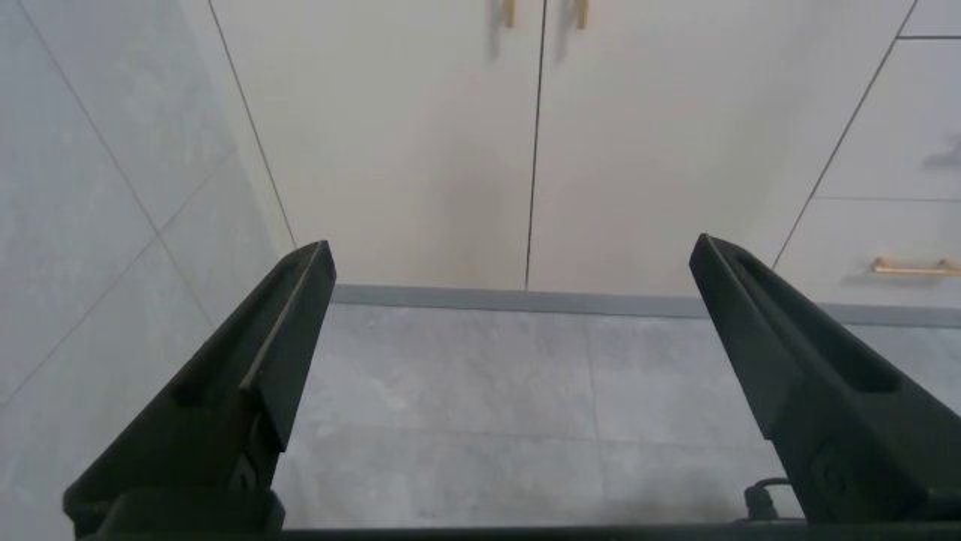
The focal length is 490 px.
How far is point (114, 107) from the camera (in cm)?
47.7
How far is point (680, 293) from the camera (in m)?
0.87
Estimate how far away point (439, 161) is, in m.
0.71
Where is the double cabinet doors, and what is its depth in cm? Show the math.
Pixel: (524, 136)
Edge pixels: (265, 148), (832, 148)
Size in pixels = 832 - 265 = 567 px
Physical size ≈ 79.5 cm
Distance from the camera = focal length × physical size / size in pixels = 490 × 79.5 / 567 = 68.7 cm
